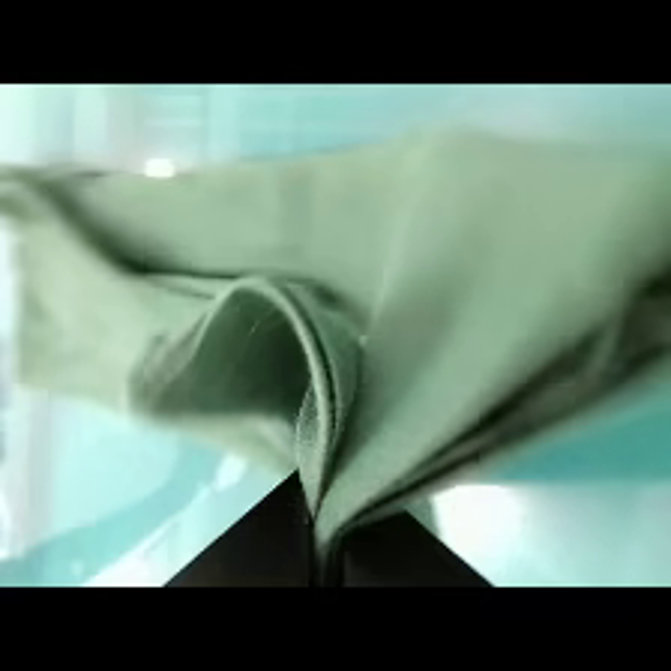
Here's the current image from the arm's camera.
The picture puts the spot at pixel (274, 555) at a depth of 11.5 cm.
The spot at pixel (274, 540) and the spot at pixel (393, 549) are 2.1 cm apart.
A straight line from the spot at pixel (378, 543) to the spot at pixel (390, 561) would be 0.7 cm long.
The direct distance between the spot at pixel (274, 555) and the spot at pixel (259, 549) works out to 0.4 cm.
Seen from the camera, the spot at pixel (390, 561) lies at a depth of 11.2 cm.
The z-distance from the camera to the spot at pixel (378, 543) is 11.9 cm.
